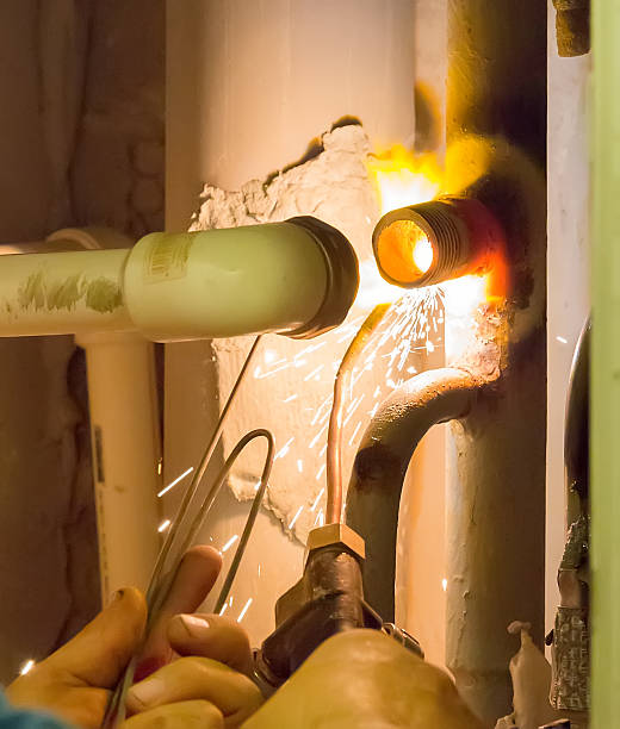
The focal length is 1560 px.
closest to lens, pixel (x=431, y=155) or the brass fitting: The brass fitting.
depth to pixel (x=264, y=600): 0.849m.
pixel (x=555, y=276) depth value: 0.749m.
pixel (x=92, y=68) distance to camera: 0.954m.
